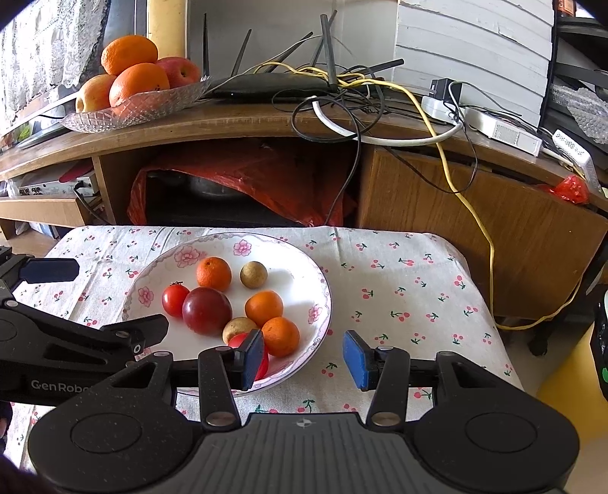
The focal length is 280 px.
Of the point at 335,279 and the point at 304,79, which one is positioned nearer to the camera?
the point at 335,279

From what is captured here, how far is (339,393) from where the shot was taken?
7.74 inches

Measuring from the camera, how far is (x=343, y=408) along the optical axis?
0.614ft

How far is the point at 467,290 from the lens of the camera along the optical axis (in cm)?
27.5

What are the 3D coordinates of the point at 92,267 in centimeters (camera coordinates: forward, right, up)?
(27.3, -26.5, 0.0)

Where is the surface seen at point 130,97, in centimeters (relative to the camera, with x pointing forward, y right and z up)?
(22.4, -19.6, 18.9)

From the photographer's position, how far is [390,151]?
10.60 inches

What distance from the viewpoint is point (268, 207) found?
37.6 cm

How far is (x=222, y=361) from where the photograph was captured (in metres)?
0.085

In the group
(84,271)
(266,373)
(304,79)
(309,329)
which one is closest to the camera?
(266,373)

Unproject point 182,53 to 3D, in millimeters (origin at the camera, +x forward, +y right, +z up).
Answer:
(366, -228, 393)

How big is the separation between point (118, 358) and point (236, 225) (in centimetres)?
31.5

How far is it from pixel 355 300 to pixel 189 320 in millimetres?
153

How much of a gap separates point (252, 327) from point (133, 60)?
1.320ft

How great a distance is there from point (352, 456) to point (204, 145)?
0.475 metres

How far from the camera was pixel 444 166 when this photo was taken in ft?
0.895

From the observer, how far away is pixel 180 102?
28.8cm

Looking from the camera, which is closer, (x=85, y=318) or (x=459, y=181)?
(x=85, y=318)

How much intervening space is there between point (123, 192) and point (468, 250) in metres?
0.537

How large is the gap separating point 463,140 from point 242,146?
32.0 cm

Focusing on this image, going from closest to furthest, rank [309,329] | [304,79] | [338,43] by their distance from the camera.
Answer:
[309,329]
[304,79]
[338,43]

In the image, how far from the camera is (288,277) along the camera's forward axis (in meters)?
0.269

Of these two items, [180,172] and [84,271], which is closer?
[84,271]
